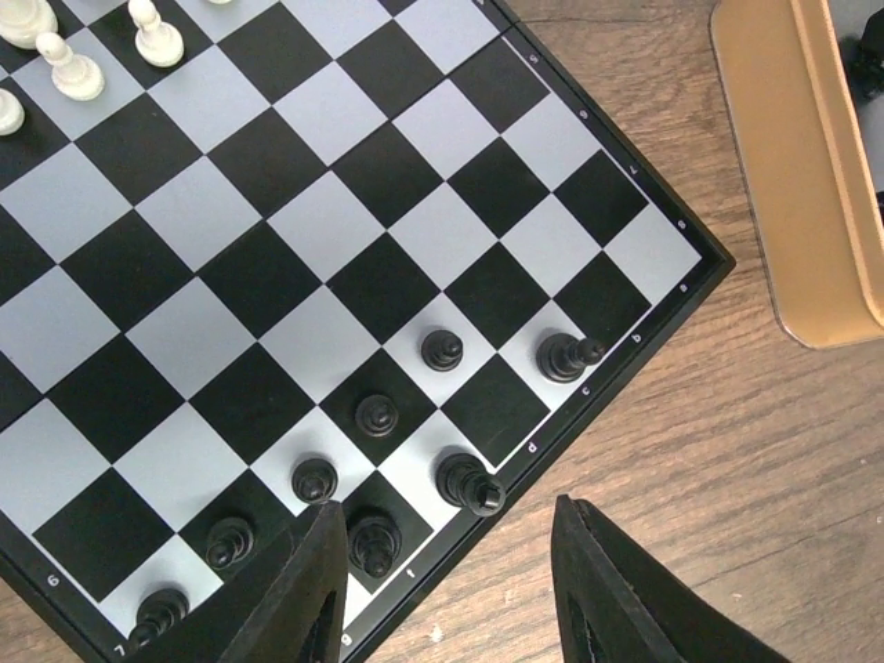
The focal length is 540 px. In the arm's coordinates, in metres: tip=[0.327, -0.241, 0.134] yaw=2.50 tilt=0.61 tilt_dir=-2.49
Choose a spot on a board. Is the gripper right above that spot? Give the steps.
Board: at (241, 235)
Going straight down, the gripper lands at: (395, 473)
Error right in the image ≈ -0.057 m
Error up in the image ≈ 0.087 m
Image right, in the arm's axes = (cos(yaw), sin(yaw)) = (cos(2.50), sin(2.50)) = (-0.801, 0.598)
Image up, in the arm's axes = (-sin(yaw), cos(yaw)) = (-0.598, -0.801)
Move = error right × image right + error up × image up = -0.057 × (-0.801, 0.598) + 0.087 × (-0.598, -0.801) = (-0.006, -0.104) m
New position = tip + move = (0.327, -0.241) + (-0.006, -0.104) = (0.321, -0.345) m
Distance to move = √((-0.006)² + (-0.104)²) = 0.104 m
Lined up (within 0.02 m)? 0.104 ≥ 0.02, so no
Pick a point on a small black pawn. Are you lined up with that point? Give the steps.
Small black pawn: at (314, 479)
Going straight down, the gripper lands at: (395, 473)
Error right in the image ≈ -0.029 m
Error up in the image ≈ -0.001 m
Image right, in the arm's axes = (cos(yaw), sin(yaw)) = (cos(2.50), sin(2.50)) = (-0.801, 0.598)
Image up, in the arm's axes = (-sin(yaw), cos(yaw)) = (-0.598, -0.801)
Move = error right × image right + error up × image up = -0.029 × (-0.801, 0.598) + (-0.001) × (-0.598, -0.801) = (0.024, -0.017) m
New position = tip + move = (0.327, -0.241) + (0.024, -0.017) = (0.351, -0.258) m
Distance to move = √(0.024² + (-0.017)²) = 0.029 m
Lined up (within 0.02 m)? 0.029 ≥ 0.02, so no
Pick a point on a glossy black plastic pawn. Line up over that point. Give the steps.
Glossy black plastic pawn: at (562, 355)
Going straight down, the gripper lands at: (395, 473)
Error right in the image ≈ 0.060 m
Error up in the image ≈ 0.043 m
Image right, in the arm's axes = (cos(yaw), sin(yaw)) = (cos(2.50), sin(2.50)) = (-0.801, 0.598)
Image up, in the arm's axes = (-sin(yaw), cos(yaw)) = (-0.598, -0.801)
Move = error right × image right + error up × image up = 0.060 × (-0.801, 0.598) + 0.043 × (-0.598, -0.801) = (-0.074, 0.001) m
New position = tip + move = (0.327, -0.241) + (-0.074, 0.001) = (0.253, -0.240) m
Distance to move = √((-0.074)² + 0.001²) = 0.074 m
Lined up to begin with (within 0.02 m)? 0.074 ≥ 0.02, so no
